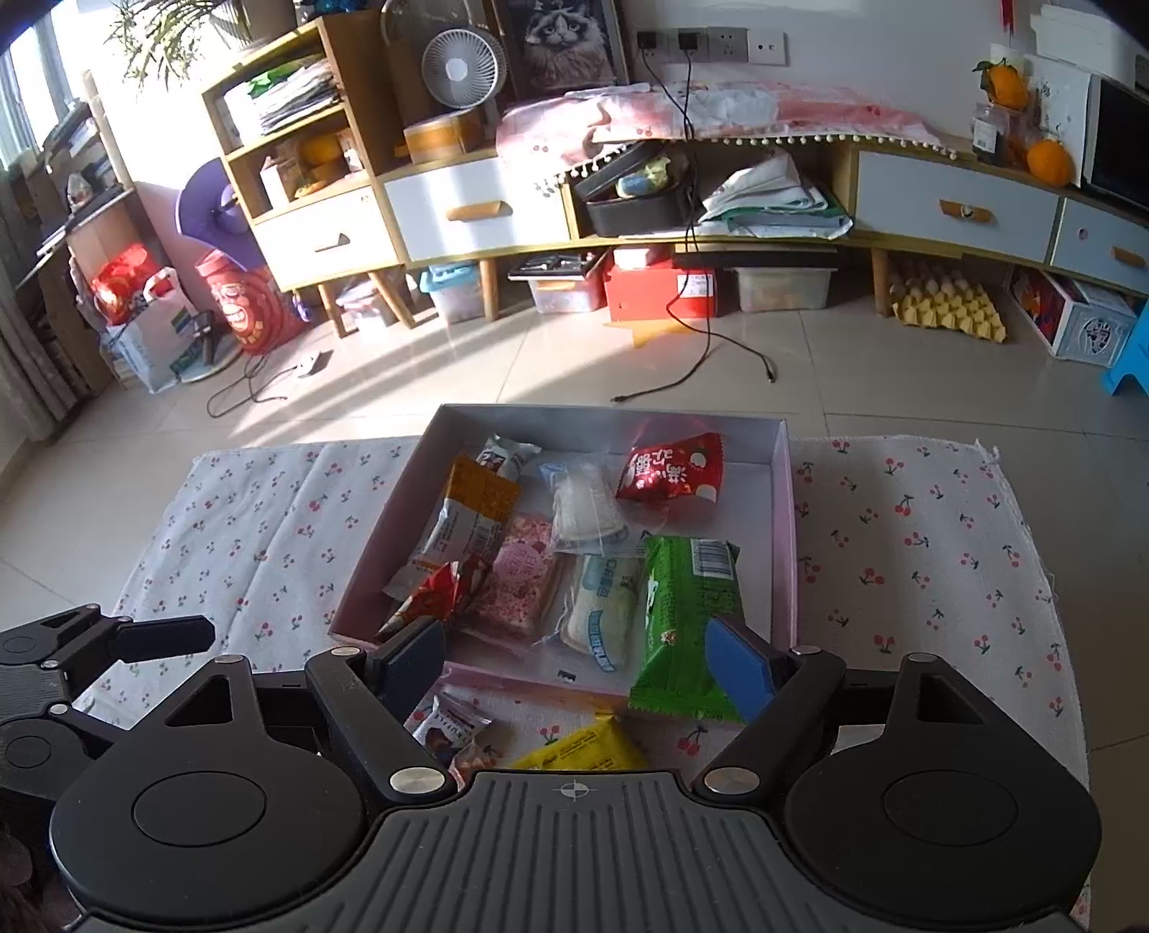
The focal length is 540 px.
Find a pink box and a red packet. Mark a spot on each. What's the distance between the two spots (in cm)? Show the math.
Pink box: at (752, 513), depth ~ 34.2 cm
Red packet: at (684, 468), depth ~ 33.4 cm
Offset across the image ~ 5.6 cm
Depth offset = 34.2 - 33.4 = 0.8 cm
Straight-line distance = sqrt(offset across the image**2 + depth offset**2) = sqrt(5.6**2 + 0.8**2) = 5.7 cm
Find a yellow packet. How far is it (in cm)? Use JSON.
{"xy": [600, 746], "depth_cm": 24.4}
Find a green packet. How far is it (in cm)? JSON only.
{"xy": [691, 581], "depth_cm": 25.7}
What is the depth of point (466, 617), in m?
0.293
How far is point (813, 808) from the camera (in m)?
0.050
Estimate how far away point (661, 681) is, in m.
0.230
